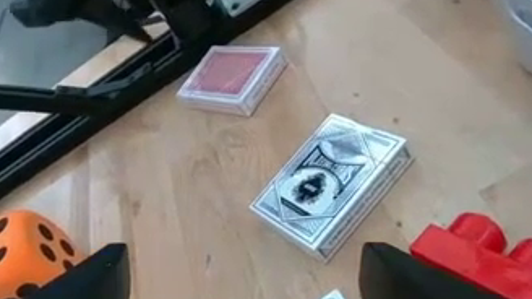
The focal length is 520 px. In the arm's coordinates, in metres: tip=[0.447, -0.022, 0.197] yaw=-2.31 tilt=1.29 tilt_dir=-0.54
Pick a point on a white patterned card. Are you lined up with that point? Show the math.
White patterned card: at (330, 184)
Where the gripper would land, going straight down: below the picture
Offset right in the picture ≈ -0.014 m
Offset up in the picture ≈ 0.178 m
Picture right, in the arm's axes = (cos(yaw), sin(yaw)) = (cos(-2.31), sin(-2.31)) = (-0.674, -0.739)
Picture up, in the arm's axes = (-sin(yaw), cos(yaw)) = (0.739, -0.674)
Move = offset right * picture right + offset up * picture up = -0.014 * (-0.674, -0.739) + 0.178 * (0.739, -0.674) = (0.141, -0.110) m
New position = tip + move = (0.447, -0.022) + (0.141, -0.110) = (0.588, -0.132) m
Distance to move = sqrt(0.141^2 + (-0.110)^2) = 0.179 m
Lined up (within 0.02 m)? 0.179 >= 0.02, so no
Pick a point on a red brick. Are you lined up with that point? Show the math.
Red brick: at (492, 255)
Where the gripper would land, going straight down: below the picture
Offset right in the picture ≈ 0.049 m
Offset up in the picture ≈ 0.085 m
Picture right, in the arm's axes = (cos(yaw), sin(yaw)) = (cos(-2.31), sin(-2.31)) = (-0.674, -0.739)
Picture up, in the arm's axes = (-sin(yaw), cos(yaw)) = (0.739, -0.674)
Move = offset right * picture right + offset up * picture up = 0.049 * (-0.674, -0.739) + 0.085 * (0.739, -0.674) = (0.030, -0.094) m
New position = tip + move = (0.447, -0.022) + (0.030, -0.094) = (0.477, -0.116) m
Distance to move = sqrt(0.030^2 + (-0.094)^2) = 0.099 m
Lined up (within 0.02 m)? 0.099 >= 0.02, so no
